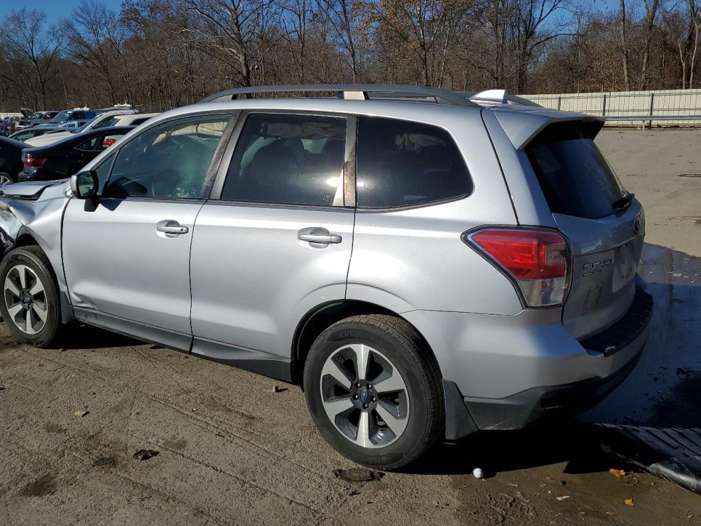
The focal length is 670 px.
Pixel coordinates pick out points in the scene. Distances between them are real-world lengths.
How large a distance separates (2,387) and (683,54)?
47.3 metres

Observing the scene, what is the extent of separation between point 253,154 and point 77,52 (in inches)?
2427

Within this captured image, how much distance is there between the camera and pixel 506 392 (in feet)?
10.1

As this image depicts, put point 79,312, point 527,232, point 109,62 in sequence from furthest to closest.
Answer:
point 109,62 > point 79,312 > point 527,232

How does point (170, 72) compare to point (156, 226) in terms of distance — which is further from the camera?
point (170, 72)

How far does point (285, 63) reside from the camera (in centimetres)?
2874

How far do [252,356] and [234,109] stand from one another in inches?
59.3

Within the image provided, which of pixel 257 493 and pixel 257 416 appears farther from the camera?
pixel 257 416

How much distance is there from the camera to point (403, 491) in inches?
130

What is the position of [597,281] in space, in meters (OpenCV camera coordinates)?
(1.17, 0.09, 3.24)

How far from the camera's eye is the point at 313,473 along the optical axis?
344 centimetres

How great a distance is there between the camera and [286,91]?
4171mm

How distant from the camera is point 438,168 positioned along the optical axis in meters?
3.30

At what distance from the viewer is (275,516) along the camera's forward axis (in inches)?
121

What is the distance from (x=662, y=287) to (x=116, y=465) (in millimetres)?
5558

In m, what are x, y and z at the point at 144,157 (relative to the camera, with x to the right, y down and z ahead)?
(-1.43, -0.73, 4.59)

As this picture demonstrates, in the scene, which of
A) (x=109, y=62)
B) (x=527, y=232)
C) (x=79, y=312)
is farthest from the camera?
(x=109, y=62)

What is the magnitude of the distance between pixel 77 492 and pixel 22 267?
92.8 inches

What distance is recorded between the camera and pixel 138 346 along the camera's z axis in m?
5.20

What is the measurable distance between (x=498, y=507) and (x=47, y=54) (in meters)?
77.1

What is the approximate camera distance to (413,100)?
3.65 metres

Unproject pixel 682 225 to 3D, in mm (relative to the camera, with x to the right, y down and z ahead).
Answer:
(4789, -544, 9916)

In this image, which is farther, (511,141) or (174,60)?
(174,60)
